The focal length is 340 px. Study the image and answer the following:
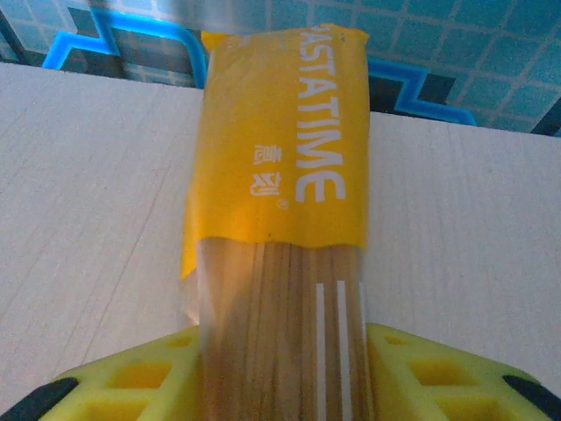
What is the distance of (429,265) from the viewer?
0.14m

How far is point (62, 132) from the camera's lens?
0.17 meters

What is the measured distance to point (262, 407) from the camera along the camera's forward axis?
0.08m

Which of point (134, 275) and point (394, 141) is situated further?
point (394, 141)

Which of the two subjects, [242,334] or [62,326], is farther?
[62,326]

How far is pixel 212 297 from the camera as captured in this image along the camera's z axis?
91 millimetres

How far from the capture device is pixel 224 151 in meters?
0.12

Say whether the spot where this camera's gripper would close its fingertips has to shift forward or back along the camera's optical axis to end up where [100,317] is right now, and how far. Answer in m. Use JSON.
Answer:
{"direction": "forward", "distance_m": 0.030}

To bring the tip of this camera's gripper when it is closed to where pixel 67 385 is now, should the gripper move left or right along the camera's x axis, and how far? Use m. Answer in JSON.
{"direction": "left", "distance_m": 0.039}

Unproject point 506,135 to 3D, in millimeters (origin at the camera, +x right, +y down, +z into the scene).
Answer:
(121, -42, 184)

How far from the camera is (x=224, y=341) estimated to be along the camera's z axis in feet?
0.28

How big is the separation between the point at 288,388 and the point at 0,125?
194 millimetres

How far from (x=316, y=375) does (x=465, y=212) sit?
113 millimetres

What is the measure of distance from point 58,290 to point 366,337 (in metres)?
0.11

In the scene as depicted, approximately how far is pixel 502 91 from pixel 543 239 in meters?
0.22

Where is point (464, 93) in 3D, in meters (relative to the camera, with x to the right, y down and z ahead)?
(0.170, -0.113, 0.317)

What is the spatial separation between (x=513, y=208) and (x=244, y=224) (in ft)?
0.43

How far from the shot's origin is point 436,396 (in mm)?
57

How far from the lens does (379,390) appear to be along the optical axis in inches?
2.84

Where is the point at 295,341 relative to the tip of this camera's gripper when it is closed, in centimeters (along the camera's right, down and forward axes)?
(0.2, -0.4, -1.0)

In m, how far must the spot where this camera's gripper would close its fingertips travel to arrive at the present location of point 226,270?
0.03

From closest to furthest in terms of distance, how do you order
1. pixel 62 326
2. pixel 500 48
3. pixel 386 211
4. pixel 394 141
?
pixel 62 326 < pixel 386 211 < pixel 394 141 < pixel 500 48

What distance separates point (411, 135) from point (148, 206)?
0.14 meters

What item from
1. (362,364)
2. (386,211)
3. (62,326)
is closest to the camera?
(362,364)

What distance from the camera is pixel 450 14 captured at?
0.27 m

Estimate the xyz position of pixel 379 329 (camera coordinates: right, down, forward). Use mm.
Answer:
(24, 29, 85)
